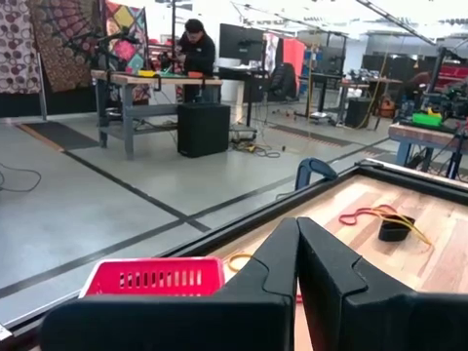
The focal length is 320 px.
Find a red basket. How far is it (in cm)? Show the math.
Location: (167, 277)
Opposite edges: (89, 277), (223, 276)
Span in the image = sqrt((223 - 89)^2 + (277 - 276)^2) = 134 px
Real span: about 11.2 cm
Depth = focal length * real span / span in the image = 320 * 11.2 / 134 = 26.7 cm
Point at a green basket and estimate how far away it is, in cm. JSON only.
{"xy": [427, 120], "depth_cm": 172.2}
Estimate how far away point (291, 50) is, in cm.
483.4
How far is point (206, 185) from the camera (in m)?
2.923
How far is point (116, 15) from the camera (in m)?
3.209
